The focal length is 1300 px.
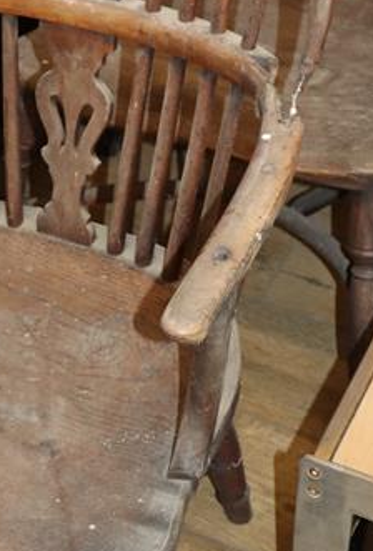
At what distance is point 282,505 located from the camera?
178 centimetres

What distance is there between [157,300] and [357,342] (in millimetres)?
363

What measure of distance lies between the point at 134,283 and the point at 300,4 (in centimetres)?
55

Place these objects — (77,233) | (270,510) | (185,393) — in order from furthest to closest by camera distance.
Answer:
1. (270,510)
2. (77,233)
3. (185,393)

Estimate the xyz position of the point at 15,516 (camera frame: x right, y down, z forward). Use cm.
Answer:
(-15, 22, 116)

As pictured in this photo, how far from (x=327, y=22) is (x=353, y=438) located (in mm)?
442

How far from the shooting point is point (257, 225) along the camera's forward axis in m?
1.07

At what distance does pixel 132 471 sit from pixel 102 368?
0.49ft

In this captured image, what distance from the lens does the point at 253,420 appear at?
188 cm

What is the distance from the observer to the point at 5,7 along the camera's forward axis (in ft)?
4.42

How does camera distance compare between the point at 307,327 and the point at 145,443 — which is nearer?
the point at 145,443

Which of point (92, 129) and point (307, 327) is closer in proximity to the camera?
point (92, 129)

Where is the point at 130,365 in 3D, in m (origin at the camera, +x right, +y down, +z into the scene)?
(-0.06, 0.09, 1.33)

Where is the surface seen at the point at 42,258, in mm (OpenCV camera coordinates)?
(-161, -19, 1450)

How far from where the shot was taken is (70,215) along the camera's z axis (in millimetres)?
1456

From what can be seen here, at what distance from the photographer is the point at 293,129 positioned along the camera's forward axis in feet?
3.86

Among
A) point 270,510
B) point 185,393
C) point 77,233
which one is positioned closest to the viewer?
point 185,393

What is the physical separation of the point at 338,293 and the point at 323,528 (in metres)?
0.75

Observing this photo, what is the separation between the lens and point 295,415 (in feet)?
6.17

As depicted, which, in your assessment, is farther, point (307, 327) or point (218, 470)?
point (307, 327)

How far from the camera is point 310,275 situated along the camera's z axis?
6.88ft

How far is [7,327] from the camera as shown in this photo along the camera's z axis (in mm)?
1374

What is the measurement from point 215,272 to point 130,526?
271 millimetres
